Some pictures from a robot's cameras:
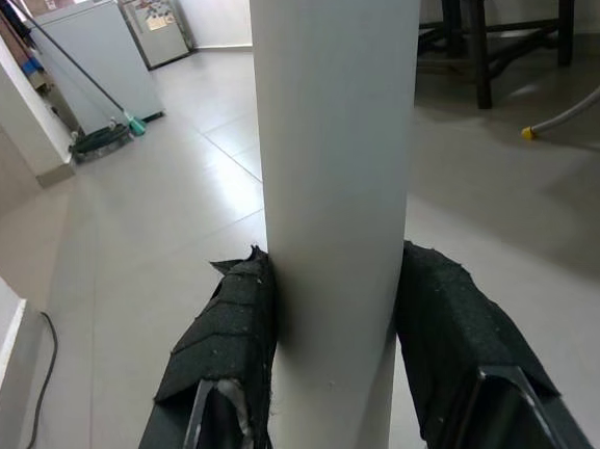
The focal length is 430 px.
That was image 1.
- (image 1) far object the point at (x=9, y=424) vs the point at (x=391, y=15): point at (x=9, y=424)
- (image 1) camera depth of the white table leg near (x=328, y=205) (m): 0.08
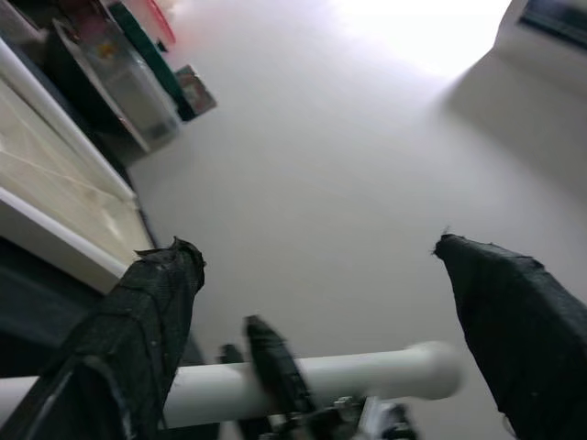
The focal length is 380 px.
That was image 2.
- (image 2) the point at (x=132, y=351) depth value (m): 0.06
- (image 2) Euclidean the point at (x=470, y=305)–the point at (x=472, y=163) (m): 0.95
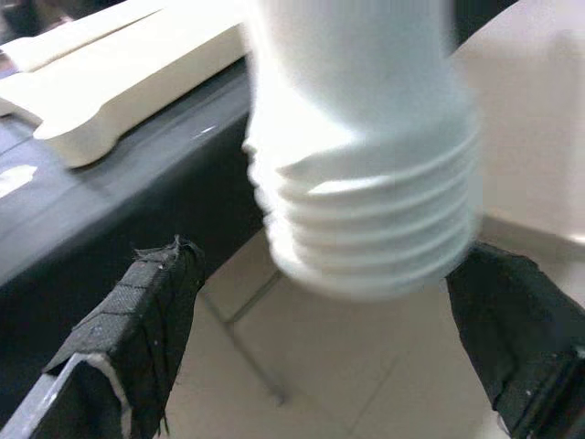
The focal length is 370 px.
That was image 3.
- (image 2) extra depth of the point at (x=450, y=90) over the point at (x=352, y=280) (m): 0.20
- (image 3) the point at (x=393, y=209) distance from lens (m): 0.07
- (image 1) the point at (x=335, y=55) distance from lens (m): 0.07
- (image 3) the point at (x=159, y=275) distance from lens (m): 0.08
